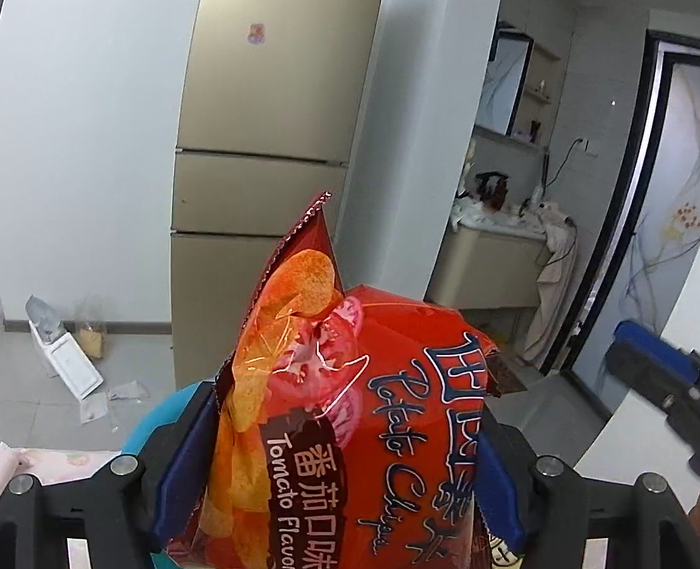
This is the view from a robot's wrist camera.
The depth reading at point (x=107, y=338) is 160.4 cm.
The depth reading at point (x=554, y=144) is 203.6 cm.
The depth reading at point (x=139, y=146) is 134.5 cm.
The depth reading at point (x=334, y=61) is 99.9 cm.
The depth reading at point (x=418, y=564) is 8.7 cm.
